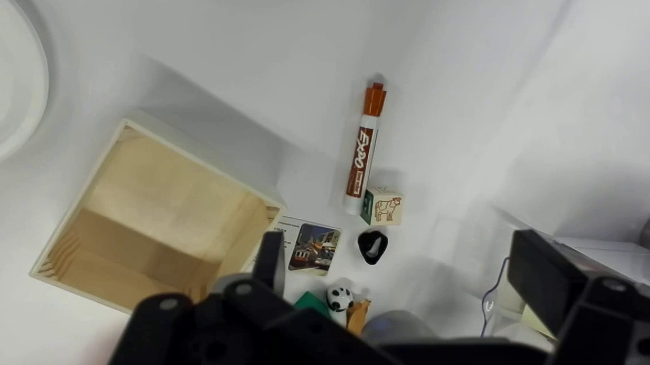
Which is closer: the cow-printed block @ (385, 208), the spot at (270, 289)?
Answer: the spot at (270, 289)
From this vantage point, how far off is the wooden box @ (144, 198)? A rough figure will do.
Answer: 14 inches
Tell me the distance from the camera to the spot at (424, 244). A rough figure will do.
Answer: 18 inches
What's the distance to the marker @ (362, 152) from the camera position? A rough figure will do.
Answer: 15 inches
